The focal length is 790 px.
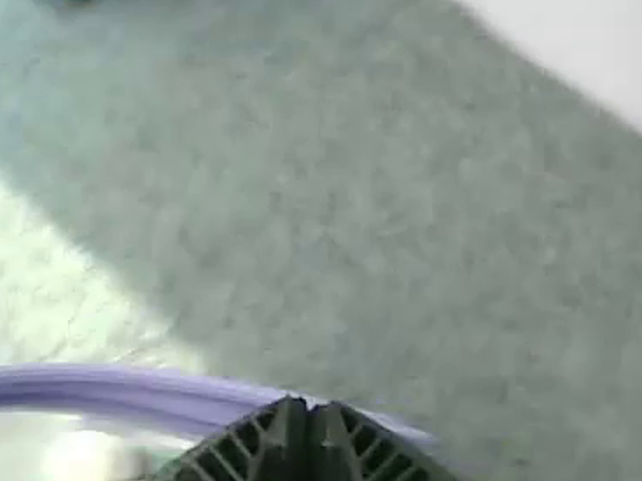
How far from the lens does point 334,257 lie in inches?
15.53

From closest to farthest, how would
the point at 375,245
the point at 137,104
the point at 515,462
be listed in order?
the point at 515,462, the point at 375,245, the point at 137,104

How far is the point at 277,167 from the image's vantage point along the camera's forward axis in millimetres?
421

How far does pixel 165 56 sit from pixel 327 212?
0.442 ft

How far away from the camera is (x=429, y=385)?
0.361 metres

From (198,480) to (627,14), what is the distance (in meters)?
0.368

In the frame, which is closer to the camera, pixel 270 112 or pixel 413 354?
pixel 413 354

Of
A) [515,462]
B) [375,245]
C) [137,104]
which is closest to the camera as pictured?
[515,462]

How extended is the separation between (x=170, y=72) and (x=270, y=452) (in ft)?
1.187

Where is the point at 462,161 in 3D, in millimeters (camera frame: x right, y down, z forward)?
(77, -43, 426)

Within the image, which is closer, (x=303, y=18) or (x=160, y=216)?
(x=160, y=216)

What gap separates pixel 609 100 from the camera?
437mm

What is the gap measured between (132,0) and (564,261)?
287 millimetres

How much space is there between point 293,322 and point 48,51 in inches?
8.36

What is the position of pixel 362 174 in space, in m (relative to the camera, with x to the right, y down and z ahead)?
(0.022, -0.035, 0.420)

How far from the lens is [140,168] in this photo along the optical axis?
1.371 ft

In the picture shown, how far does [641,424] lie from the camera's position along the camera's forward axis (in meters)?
0.353

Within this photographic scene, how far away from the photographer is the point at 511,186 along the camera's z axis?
16.50 inches

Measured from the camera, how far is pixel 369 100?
44.5 cm

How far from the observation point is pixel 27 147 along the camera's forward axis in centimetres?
42.2

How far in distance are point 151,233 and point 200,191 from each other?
0.111 feet

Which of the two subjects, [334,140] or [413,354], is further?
[334,140]

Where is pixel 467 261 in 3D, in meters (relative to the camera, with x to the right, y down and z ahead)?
(0.074, 0.011, 0.395)
